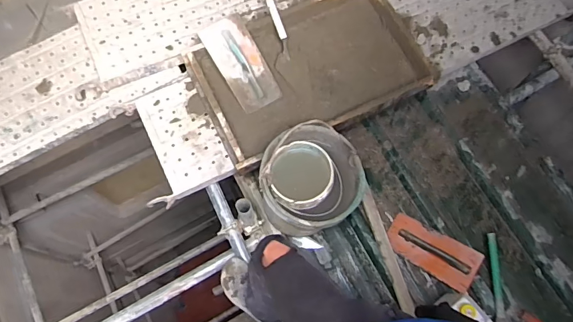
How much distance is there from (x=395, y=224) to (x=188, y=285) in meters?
0.786

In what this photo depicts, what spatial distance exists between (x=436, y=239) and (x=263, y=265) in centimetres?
82.7

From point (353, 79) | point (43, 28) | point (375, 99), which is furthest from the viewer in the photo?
point (43, 28)

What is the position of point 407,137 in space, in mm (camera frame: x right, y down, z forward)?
(480, -91, 1662)

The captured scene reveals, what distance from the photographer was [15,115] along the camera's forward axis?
1.558m

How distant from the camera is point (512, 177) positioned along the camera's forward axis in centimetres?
161.7

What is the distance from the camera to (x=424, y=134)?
65.36 inches

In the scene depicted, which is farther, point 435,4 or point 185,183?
point 435,4

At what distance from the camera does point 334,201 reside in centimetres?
132.4

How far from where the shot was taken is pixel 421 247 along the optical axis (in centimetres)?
150.6

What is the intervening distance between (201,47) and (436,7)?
977mm

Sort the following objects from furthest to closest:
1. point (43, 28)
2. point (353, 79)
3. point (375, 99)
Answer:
point (43, 28), point (353, 79), point (375, 99)

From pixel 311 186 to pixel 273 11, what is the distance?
0.677m

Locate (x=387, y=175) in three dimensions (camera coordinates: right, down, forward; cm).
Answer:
(38.6, 5.6, 160.8)

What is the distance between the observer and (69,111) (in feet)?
5.128

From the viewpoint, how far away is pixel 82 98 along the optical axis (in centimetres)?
156.3

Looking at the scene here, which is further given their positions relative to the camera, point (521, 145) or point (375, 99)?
point (521, 145)

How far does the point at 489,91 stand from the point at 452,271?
2.512 feet

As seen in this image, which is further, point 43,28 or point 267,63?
point 43,28

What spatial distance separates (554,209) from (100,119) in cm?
172.0

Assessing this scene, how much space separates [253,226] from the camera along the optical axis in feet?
4.738

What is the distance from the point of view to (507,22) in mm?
1735

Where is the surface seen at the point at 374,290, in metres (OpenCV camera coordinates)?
(0.311, 0.460, 1.490)
